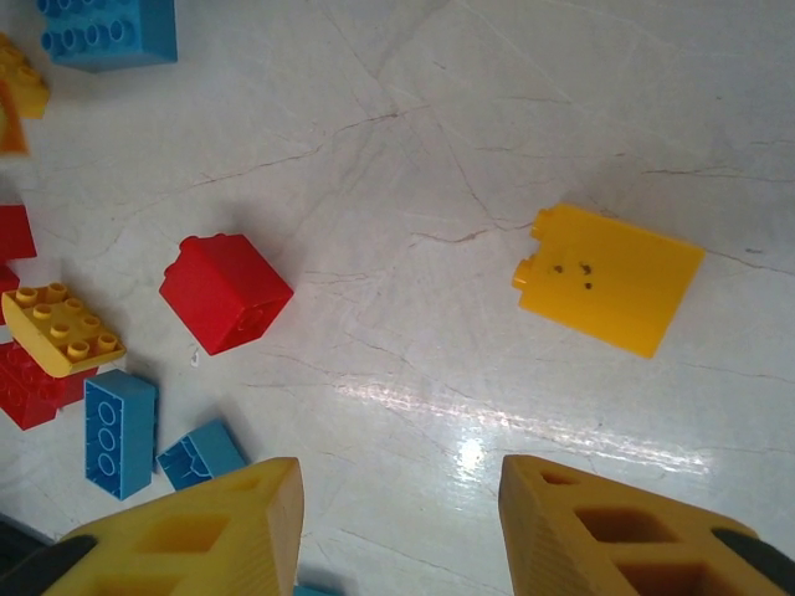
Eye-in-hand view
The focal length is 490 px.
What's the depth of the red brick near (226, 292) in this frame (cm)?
Somewhere near 19.2 cm.
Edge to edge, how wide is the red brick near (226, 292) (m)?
Best guess: 0.052 m.
